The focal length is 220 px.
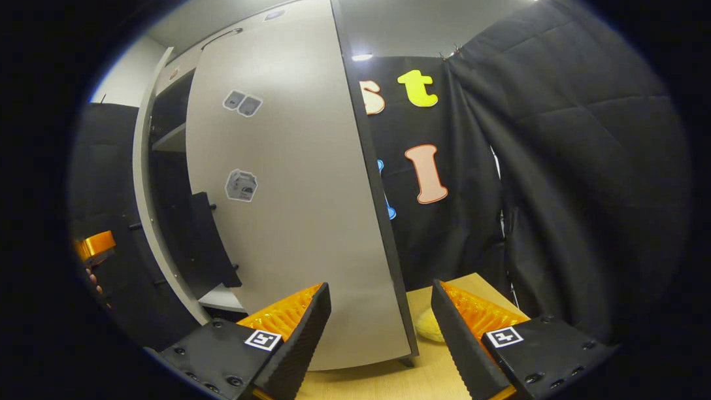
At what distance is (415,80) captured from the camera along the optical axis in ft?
3.15

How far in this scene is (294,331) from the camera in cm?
7.9

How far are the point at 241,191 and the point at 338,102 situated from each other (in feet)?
0.59

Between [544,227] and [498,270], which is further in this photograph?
[498,270]

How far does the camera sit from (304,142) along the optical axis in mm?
241

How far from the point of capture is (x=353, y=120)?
0.786 feet

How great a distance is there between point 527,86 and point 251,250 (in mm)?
994

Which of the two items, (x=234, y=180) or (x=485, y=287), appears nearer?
(x=234, y=180)

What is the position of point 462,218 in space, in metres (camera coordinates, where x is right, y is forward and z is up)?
(0.542, 0.961, -0.110)

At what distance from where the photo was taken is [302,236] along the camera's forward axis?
25.8 centimetres

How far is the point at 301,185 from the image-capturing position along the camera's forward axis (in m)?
0.25

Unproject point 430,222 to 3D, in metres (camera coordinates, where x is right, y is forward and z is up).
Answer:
(0.358, 0.943, -0.124)

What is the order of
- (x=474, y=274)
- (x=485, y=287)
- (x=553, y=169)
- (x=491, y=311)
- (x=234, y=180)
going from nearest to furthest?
1. (x=491, y=311)
2. (x=234, y=180)
3. (x=553, y=169)
4. (x=485, y=287)
5. (x=474, y=274)

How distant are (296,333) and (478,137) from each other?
112.1 cm

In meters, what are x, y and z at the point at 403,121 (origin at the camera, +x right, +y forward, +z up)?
(0.232, 0.957, 0.450)

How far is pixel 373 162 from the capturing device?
24.9 cm

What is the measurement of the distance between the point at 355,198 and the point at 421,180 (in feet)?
2.54

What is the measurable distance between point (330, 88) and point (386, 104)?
2.758 feet

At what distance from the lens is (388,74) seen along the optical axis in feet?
3.13

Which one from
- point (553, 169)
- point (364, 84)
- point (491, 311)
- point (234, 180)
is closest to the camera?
point (491, 311)

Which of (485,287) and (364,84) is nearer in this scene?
(485,287)

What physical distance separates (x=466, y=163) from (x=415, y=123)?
35.3cm

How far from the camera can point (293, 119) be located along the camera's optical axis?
0.776 ft
